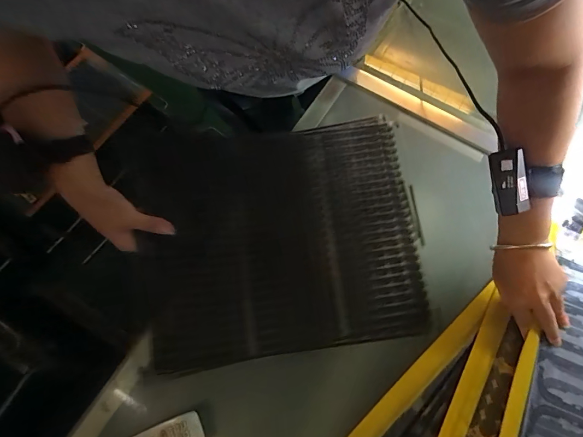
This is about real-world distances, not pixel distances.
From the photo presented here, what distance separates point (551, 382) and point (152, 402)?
1.742 feet

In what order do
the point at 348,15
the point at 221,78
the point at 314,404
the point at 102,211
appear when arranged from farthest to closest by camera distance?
1. the point at 314,404
2. the point at 102,211
3. the point at 221,78
4. the point at 348,15

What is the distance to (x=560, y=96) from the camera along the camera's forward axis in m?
0.31

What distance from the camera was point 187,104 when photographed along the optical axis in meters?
0.56

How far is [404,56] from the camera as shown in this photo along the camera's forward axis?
602 mm

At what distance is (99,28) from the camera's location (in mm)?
263

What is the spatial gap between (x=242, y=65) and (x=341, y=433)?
21.57 inches

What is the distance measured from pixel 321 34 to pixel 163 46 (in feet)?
0.42

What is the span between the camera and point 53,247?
1.36m

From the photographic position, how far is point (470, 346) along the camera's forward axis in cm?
43.2

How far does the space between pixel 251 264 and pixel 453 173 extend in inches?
15.39

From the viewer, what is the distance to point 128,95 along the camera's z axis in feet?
1.69

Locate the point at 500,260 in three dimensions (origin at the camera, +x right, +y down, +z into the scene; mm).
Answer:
(272, 54, 407)

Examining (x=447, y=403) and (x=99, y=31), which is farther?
(x=447, y=403)

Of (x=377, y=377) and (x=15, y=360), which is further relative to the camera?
(x=15, y=360)

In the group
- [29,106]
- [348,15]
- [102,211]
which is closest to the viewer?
[348,15]

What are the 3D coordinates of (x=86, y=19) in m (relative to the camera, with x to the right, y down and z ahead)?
(-0.145, -0.142, 0.258)

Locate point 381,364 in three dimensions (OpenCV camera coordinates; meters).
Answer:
(0.156, 0.248, 0.558)

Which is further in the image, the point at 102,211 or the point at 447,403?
the point at 102,211

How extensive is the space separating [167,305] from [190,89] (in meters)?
0.34

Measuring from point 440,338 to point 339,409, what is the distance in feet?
0.72

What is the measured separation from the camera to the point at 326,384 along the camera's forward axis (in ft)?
1.84

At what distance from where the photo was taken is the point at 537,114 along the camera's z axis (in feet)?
1.07
